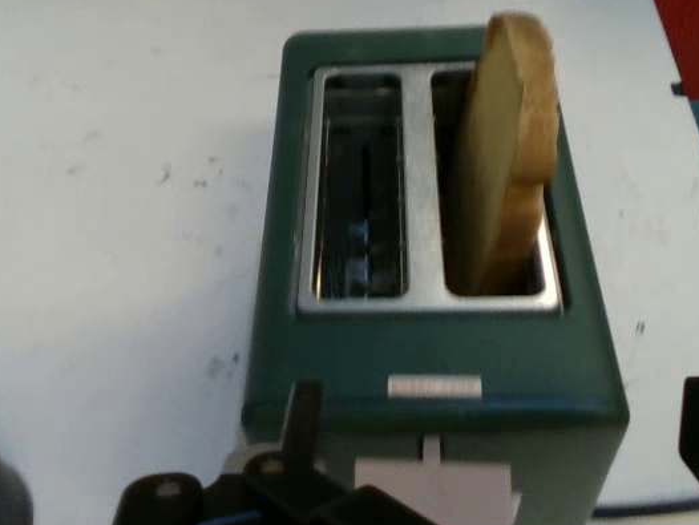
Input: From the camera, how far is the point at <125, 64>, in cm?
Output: 66.6 cm
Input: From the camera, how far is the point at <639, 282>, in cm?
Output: 49.5 cm
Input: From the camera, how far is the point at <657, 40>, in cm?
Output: 64.2 cm
